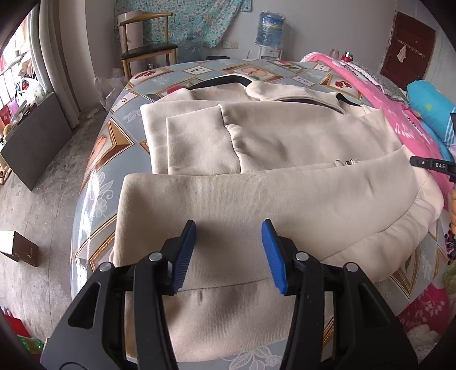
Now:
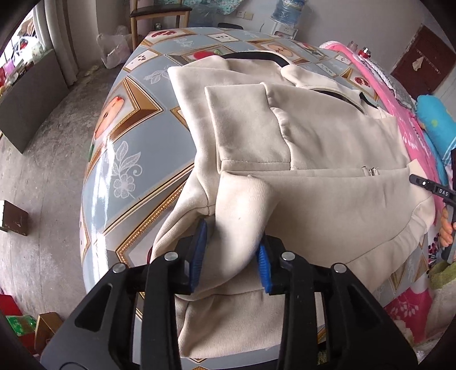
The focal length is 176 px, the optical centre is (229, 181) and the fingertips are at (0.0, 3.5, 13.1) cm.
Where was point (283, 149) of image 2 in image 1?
[232, 161]
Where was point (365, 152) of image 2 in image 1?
[344, 151]
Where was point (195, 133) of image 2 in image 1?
[153, 159]
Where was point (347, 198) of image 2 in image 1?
[313, 192]
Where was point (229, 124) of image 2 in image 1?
[181, 146]
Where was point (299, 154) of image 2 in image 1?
[251, 163]
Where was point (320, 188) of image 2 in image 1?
[271, 184]
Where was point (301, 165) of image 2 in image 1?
[250, 172]
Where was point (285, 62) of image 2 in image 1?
[248, 81]
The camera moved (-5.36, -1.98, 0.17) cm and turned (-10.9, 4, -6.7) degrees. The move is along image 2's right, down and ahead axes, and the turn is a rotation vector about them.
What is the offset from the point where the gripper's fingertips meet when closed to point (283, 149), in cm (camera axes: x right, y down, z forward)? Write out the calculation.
In image 1: (232, 161)
Lens distortion: small
Without the rotation = (232, 161) rotated by (10.9, -4, 6.7) degrees = (224, 126)
Disparity in x = 224 − 283 = -59 px
Pixels from centre = 224 − 229 = -5 px
Depth = (focal length × move right − pixels from centre × move ahead) / disparity = (176 × (-5.36) − (-5) × 0.17) / (-59) = (-943.36 − (-0.85)) / (-59) = -942.51 / (-59) = 16.0 cm
Right of the camera ≈ 5.2 cm
Down from the camera ≈ -3.0 cm
From the fingertips = (right, down, depth) − fingertips = (5.2, -3.0, 16.0) − (0.0, 3.5, 13.1) = (5.2, -6.5, 2.9) cm
Between the fingers? no
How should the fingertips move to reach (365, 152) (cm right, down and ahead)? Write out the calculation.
In image 1: (344, 151)
Lens distortion: too large to triangulate
Depth by eye ≈ 20.5 cm
Right of the camera ≈ 20.7 cm
Down from the camera ≈ -4.3 cm
From the fingertips = (right, down, depth) − fingertips = (20.7, -4.3, 20.5) − (0.0, 3.5, 13.1) = (20.7, -7.8, 7.4) cm
Between the fingers? no
